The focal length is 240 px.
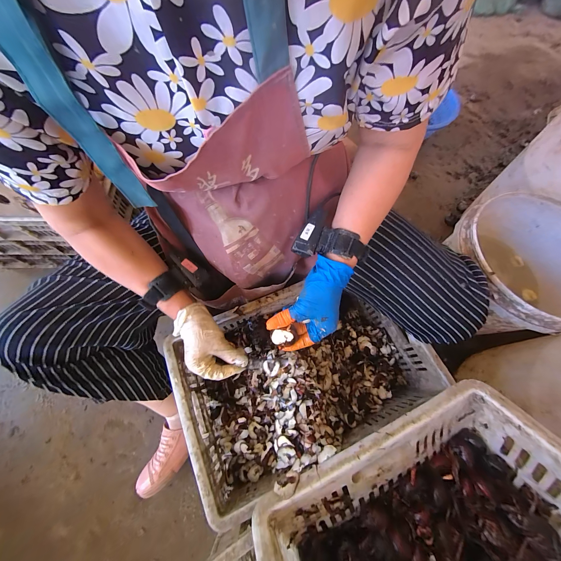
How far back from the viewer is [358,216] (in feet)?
1.013

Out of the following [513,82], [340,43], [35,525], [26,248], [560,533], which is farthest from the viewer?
[513,82]

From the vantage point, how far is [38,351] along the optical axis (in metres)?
0.338

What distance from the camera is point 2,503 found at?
57.6 cm

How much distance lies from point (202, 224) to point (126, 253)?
110 mm

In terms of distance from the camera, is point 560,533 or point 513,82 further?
point 513,82

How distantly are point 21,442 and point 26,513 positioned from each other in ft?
0.529

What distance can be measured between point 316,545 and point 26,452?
760 mm

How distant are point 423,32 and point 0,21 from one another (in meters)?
0.257

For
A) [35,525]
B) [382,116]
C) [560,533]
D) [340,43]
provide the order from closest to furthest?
[340,43]
[382,116]
[560,533]
[35,525]

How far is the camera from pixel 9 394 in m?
0.659

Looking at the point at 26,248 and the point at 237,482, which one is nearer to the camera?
the point at 237,482

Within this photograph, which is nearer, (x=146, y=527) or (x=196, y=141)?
(x=196, y=141)

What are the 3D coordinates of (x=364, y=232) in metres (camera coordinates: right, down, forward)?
(0.111, -0.063, 0.315)

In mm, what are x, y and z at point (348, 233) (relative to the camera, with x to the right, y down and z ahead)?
(90, -61, 313)

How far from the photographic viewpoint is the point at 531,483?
0.988 feet

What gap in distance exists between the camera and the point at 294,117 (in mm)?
202

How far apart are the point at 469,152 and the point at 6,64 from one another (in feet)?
4.719

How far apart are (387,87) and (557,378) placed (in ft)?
1.806

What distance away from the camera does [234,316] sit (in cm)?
47.2

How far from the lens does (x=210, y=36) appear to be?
0.153 metres

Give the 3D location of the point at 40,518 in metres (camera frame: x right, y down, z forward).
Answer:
(-0.571, 0.567, 0.570)

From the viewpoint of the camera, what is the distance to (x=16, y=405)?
25.57 inches
